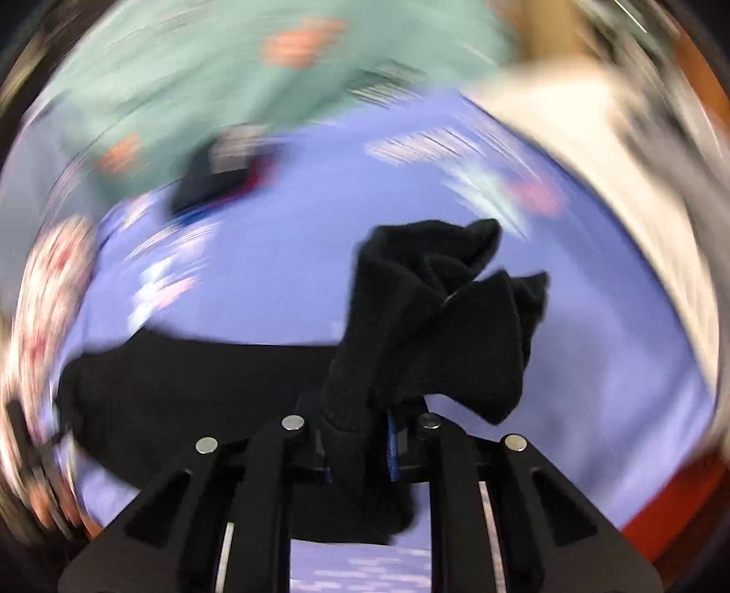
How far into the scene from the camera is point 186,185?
0.45 metres

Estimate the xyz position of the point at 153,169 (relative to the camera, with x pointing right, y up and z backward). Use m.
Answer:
(-0.601, 0.370, -0.581)

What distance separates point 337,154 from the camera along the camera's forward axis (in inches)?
19.12

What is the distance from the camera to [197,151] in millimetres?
485

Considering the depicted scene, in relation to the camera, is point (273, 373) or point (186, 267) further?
point (186, 267)

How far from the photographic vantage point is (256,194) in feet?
1.57

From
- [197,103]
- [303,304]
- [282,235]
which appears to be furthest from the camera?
[197,103]

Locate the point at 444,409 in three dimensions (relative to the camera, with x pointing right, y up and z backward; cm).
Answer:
(6.6, -8.9, -20.4)

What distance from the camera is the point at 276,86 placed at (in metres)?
0.48

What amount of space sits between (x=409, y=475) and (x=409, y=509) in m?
0.15

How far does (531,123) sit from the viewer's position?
1.184 feet

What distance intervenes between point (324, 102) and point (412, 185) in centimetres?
34.9

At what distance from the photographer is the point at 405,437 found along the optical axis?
0.242 ft

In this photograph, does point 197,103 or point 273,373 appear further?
point 197,103

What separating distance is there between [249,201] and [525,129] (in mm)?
530

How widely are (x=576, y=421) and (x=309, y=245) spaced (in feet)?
1.21

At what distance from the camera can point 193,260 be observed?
0.43 m

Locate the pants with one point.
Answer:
(437,319)
